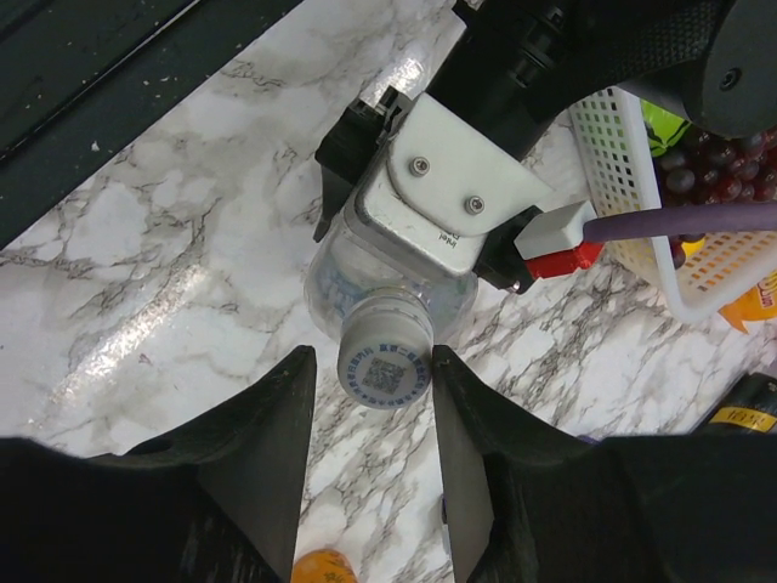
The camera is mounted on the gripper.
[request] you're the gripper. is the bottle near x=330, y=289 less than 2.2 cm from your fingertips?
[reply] no
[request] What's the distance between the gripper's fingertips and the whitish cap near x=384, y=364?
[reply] 6 mm
